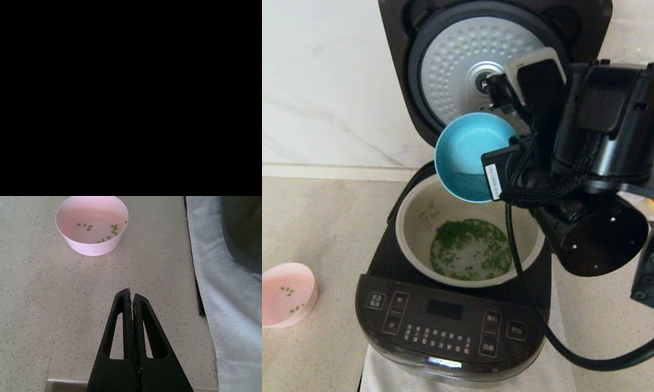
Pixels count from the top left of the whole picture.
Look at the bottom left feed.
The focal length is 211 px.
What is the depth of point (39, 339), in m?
0.303
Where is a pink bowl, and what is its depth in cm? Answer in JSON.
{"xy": [92, 222], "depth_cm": 39.5}
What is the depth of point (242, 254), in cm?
28.6
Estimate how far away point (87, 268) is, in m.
0.354
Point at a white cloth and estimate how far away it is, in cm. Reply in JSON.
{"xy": [249, 322], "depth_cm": 30.5}
